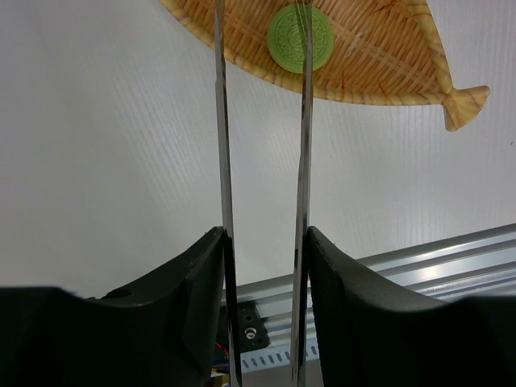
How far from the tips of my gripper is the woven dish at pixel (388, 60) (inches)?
It measures 6.0in.

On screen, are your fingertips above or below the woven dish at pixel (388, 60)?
In the image, the fingertips are below the woven dish at pixel (388, 60).

